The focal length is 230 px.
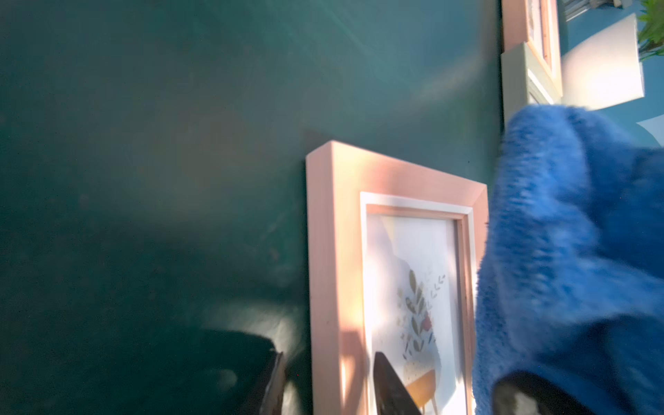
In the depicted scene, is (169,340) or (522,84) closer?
(169,340)

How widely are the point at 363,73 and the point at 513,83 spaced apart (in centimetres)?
21.1

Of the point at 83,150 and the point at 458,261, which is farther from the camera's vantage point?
the point at 458,261

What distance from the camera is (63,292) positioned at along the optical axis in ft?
0.210

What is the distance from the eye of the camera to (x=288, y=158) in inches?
4.07

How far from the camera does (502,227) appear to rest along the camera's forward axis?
0.074 meters

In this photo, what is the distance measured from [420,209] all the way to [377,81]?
0.077 m

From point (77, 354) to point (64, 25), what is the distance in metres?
0.088

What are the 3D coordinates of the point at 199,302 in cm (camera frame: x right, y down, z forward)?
(-4.6, 2.9, 8.2)

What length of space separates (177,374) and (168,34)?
10.8 centimetres

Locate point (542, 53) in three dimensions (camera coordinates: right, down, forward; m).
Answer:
(0.244, -0.174, 0.265)

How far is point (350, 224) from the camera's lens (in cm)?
8.9

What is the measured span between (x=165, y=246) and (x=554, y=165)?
0.417ft

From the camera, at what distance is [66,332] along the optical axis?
6.4 cm

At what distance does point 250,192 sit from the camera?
0.093 metres

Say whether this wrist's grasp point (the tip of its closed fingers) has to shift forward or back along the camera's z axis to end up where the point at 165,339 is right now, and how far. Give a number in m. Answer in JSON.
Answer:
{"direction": "back", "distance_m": 0.019}

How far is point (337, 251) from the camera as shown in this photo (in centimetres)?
8.5

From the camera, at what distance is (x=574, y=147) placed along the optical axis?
0.237 feet

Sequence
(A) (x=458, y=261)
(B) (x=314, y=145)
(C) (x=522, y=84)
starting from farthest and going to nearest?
(C) (x=522, y=84) > (A) (x=458, y=261) > (B) (x=314, y=145)

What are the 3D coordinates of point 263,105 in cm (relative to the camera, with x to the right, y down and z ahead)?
(-2.8, -4.4, 9.8)

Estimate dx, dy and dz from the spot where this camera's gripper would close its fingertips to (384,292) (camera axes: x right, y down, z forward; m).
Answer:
(0.027, -0.015, 0.018)

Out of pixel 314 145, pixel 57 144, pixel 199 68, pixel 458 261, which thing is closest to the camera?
pixel 57 144

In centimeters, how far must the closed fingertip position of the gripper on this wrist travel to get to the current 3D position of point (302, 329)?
1.4

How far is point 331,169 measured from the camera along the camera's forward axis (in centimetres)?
8.7

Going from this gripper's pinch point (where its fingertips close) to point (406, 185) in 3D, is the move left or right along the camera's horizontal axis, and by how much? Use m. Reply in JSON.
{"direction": "right", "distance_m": 0.036}

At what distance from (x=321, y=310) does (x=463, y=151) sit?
0.177 meters

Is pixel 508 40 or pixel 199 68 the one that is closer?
pixel 199 68
